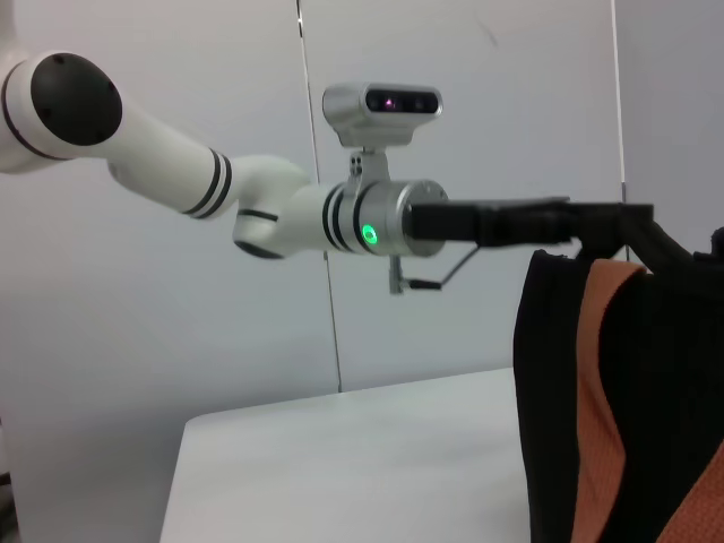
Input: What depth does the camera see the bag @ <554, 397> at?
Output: around 29.0cm
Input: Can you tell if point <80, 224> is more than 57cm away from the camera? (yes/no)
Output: yes
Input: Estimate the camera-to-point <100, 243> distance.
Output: around 82.1cm
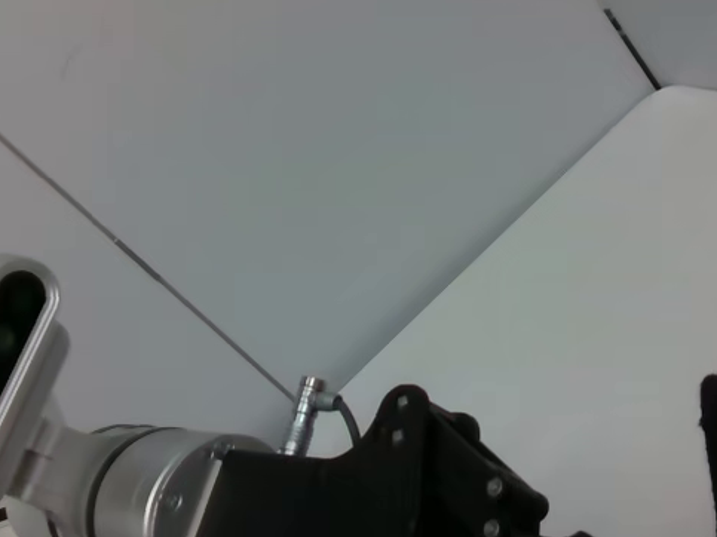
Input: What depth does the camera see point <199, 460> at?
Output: around 28.6cm
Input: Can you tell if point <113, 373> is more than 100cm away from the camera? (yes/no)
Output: no
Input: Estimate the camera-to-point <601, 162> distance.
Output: around 72.9cm
